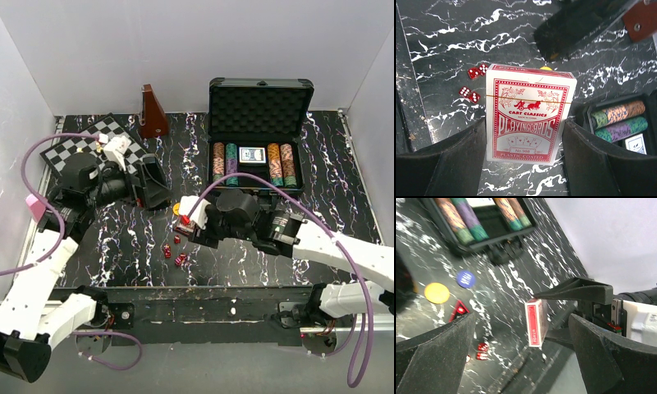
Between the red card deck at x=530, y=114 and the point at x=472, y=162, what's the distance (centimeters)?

5.5

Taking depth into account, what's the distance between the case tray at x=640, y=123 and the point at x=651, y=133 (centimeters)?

5.2

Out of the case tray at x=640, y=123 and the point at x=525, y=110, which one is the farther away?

case tray at x=640, y=123

